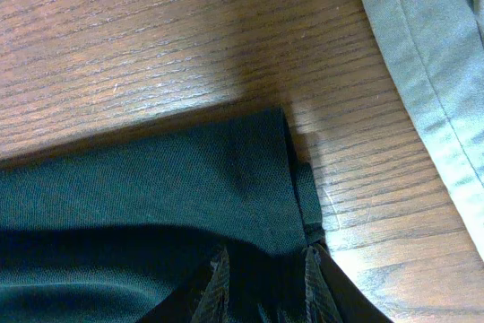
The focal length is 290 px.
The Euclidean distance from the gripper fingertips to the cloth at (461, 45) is 10.8 cm.
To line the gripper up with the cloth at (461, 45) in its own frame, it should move 7.3 cm right and 6.5 cm up.
